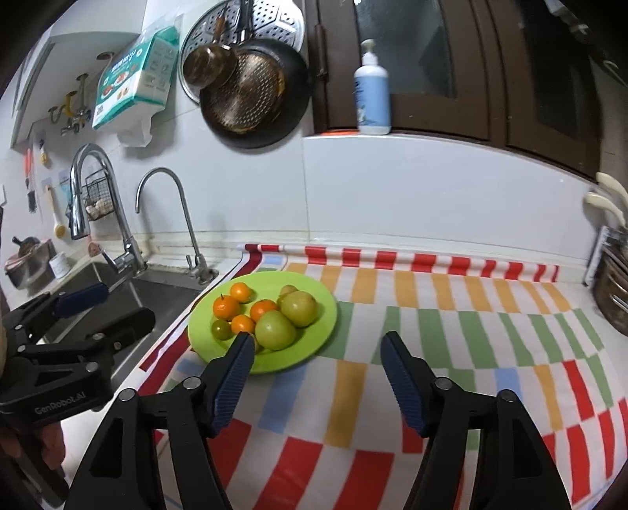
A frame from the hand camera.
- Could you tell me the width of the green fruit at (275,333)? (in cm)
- 4.7 centimeters
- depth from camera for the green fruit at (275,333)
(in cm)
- 27.4 centimeters
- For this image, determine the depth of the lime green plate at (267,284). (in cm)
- 41.6 centimeters
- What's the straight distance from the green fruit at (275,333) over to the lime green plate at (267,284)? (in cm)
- 15.6 centimeters
